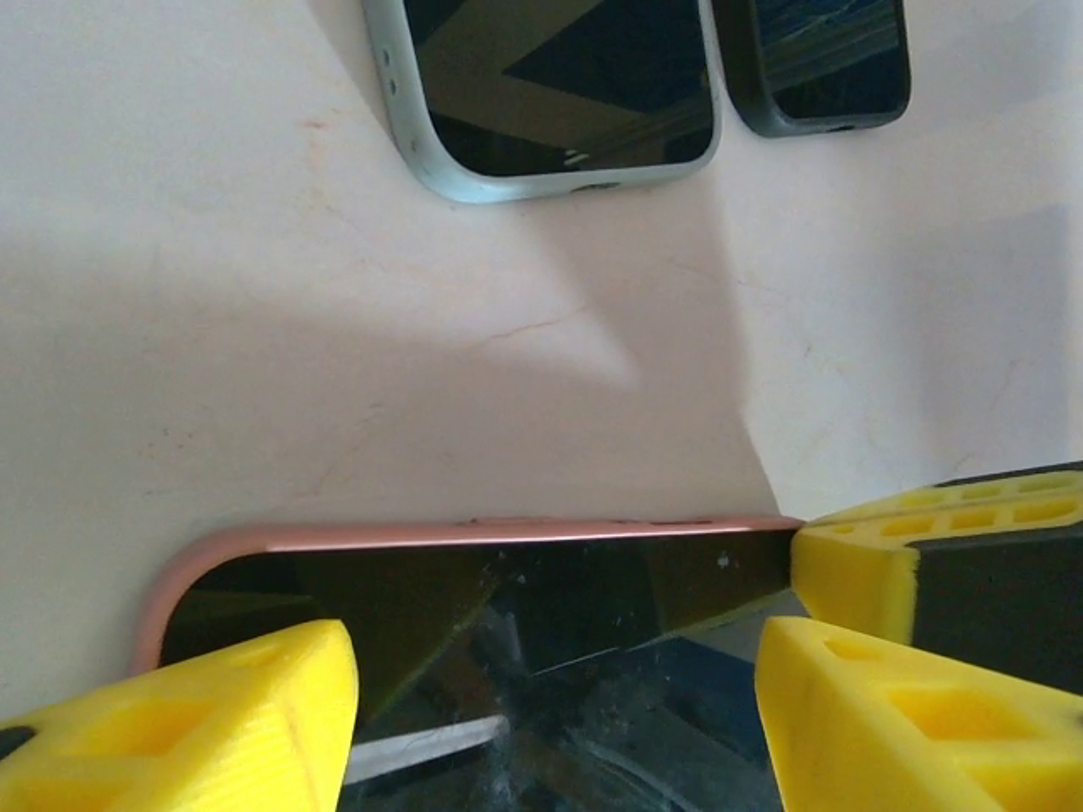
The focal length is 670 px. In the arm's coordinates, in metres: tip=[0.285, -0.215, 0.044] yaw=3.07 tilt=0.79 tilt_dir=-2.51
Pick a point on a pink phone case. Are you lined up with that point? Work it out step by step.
Pink phone case: at (474, 535)
Spot straight below the gripper: (466, 614)
Offset right in the picture ~ 0.003 m
Offset up in the picture ~ 0.013 m
Picture right, in the arm's axes = (cos(yaw), sin(yaw)) = (cos(3.07), sin(3.07)) = (-0.997, 0.072)
Picture up, in the arm's axes = (-sin(yaw), cos(yaw)) = (-0.072, -0.997)
Move = offset right * picture right + offset up * picture up = 0.003 * (-0.997, 0.072) + 0.013 * (-0.072, -0.997) = (-0.004, -0.013) m
New position = tip + move = (0.285, -0.215) + (-0.004, -0.013) = (0.281, -0.228) m
Distance to move = sqrt((-0.004)**2 + (-0.013)**2) = 0.014 m
Lined up (within 0.02 m)? 0.014 < 0.02, so yes
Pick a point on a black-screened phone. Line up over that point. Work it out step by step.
Black-screened phone: at (559, 609)
Spot straight below the gripper: (466, 614)
Offset right in the picture ~ 0.021 m
Offset up in the picture ~ -0.003 m
Picture right, in the arm's axes = (cos(yaw), sin(yaw)) = (cos(3.07), sin(3.07)) = (-0.997, 0.072)
Picture up, in the arm's axes = (-sin(yaw), cos(yaw)) = (-0.072, -0.997)
Move = offset right * picture right + offset up * picture up = 0.021 * (-0.997, 0.072) + (-0.003) * (-0.072, -0.997) = (-0.021, 0.005) m
New position = tip + move = (0.285, -0.215) + (-0.021, 0.005) = (0.264, -0.210) m
Distance to move = sqrt((-0.021)**2 + 0.005**2) = 0.022 m
Lined up before moving (within 0.02 m)? 0.022 >= 0.02, so no
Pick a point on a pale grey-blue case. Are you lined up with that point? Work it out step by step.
Pale grey-blue case: at (559, 85)
Spot straight below the gripper: (466, 614)
Offset right in the picture ~ 0.016 m
Offset up in the picture ~ 0.093 m
Picture right, in the arm's axes = (cos(yaw), sin(yaw)) = (cos(3.07), sin(3.07)) = (-0.997, 0.072)
Picture up, in the arm's axes = (-sin(yaw), cos(yaw)) = (-0.072, -0.997)
Move = offset right * picture right + offset up * picture up = 0.016 * (-0.997, 0.072) + 0.093 * (-0.072, -0.997) = (-0.023, -0.092) m
New position = tip + move = (0.285, -0.215) + (-0.023, -0.092) = (0.262, -0.307) m
Distance to move = sqrt((-0.023)**2 + (-0.092)**2) = 0.095 m
Lined up (within 0.02 m)? 0.095 >= 0.02, so no
